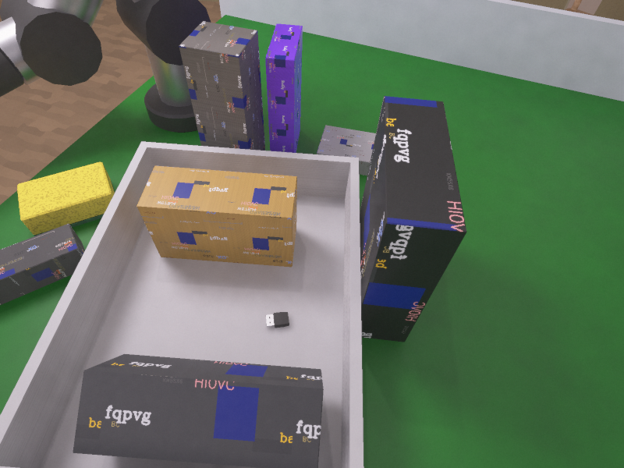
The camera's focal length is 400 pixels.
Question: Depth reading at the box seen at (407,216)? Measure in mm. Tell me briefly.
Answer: Depth: 303 mm.

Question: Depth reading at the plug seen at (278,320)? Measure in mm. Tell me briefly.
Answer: Depth: 459 mm.

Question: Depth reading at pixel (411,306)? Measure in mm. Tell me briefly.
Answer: Depth: 392 mm.

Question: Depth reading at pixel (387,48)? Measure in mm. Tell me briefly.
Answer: Depth: 883 mm.

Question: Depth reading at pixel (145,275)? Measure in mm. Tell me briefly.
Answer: Depth: 496 mm.

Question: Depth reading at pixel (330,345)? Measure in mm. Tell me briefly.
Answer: Depth: 450 mm.

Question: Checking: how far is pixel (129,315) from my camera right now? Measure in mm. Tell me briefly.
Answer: Its depth is about 462 mm.

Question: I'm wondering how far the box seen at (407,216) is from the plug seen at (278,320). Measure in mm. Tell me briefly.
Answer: Just about 223 mm.

